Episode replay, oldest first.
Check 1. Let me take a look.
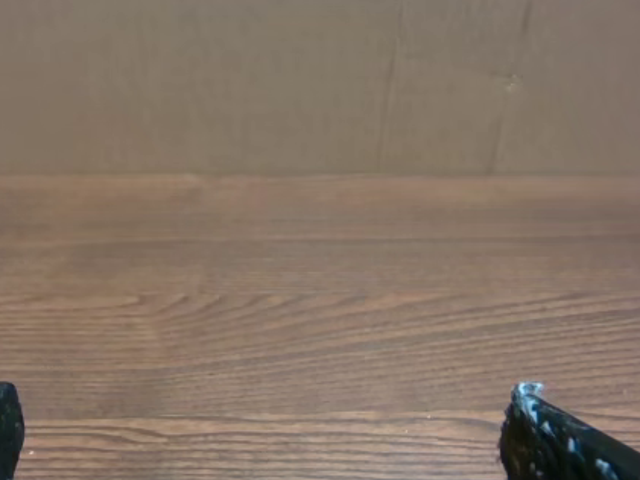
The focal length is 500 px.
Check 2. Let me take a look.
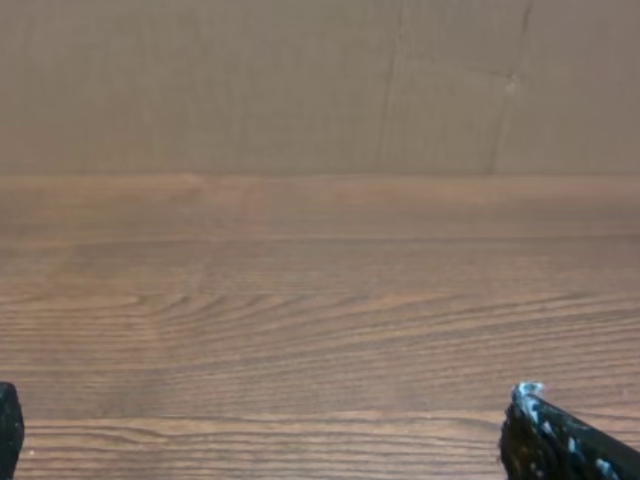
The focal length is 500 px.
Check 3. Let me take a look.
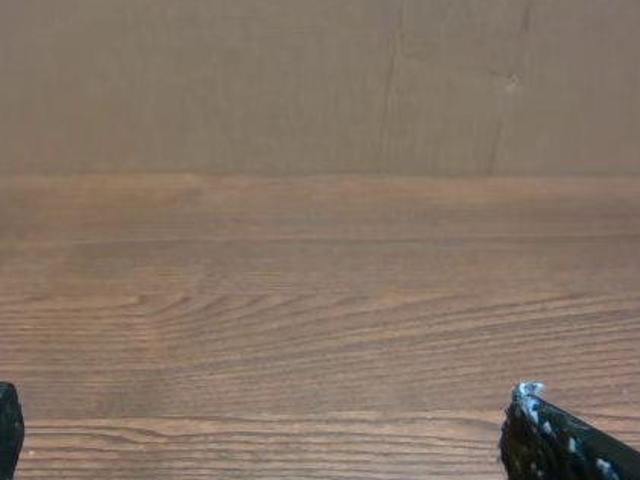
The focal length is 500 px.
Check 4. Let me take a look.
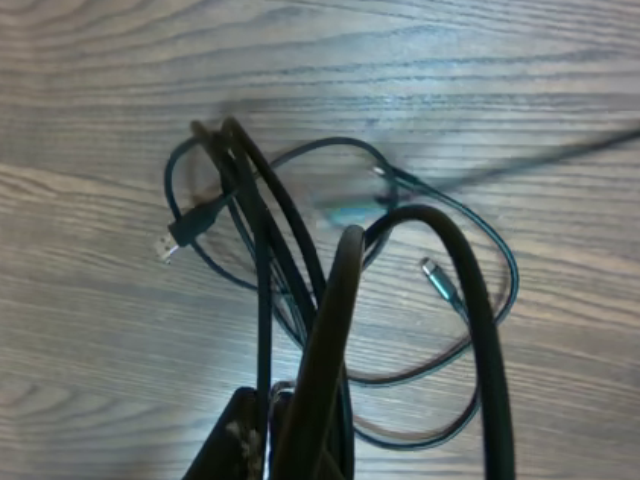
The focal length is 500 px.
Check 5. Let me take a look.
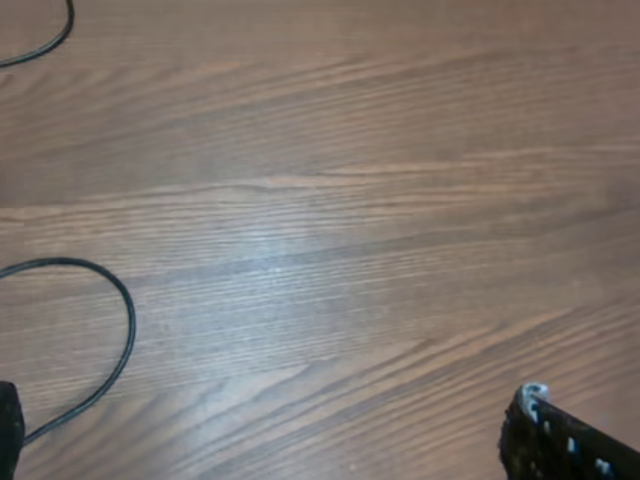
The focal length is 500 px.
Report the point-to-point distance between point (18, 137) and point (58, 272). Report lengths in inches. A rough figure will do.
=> 5 in
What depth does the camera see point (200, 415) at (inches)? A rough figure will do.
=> 14 in
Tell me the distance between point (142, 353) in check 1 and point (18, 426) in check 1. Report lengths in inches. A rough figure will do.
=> 10 in
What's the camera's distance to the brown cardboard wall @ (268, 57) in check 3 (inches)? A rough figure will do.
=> 22 in
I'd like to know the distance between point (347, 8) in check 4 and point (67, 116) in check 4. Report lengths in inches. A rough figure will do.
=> 7 in
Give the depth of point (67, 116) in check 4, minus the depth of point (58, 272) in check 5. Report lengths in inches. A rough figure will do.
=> -2 in
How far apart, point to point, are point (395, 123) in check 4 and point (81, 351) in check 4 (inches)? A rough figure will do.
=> 11 in
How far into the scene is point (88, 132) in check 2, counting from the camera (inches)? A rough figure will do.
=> 22 in
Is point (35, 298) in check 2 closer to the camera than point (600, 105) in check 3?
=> yep
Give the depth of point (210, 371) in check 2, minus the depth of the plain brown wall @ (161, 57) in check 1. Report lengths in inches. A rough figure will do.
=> -8 in
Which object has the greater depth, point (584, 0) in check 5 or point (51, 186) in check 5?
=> point (584, 0) in check 5
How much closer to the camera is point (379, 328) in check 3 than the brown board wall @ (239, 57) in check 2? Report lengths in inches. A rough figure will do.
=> 7 in
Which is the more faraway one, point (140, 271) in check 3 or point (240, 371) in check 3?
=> point (140, 271) in check 3
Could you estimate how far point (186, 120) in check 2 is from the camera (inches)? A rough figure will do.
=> 22 in
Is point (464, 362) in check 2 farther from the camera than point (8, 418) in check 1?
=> yep
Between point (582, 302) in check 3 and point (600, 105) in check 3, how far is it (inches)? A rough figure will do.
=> 13 in
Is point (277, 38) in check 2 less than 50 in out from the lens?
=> yep
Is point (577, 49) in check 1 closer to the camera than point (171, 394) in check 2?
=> nope
